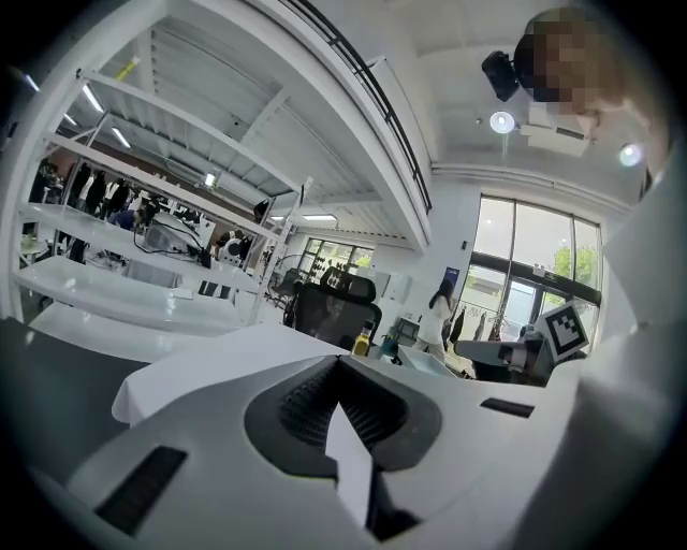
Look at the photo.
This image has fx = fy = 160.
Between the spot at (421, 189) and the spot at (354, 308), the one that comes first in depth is the spot at (354, 308).
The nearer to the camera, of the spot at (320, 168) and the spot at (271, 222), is the spot at (320, 168).
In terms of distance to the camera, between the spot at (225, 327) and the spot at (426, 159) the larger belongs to the spot at (426, 159).
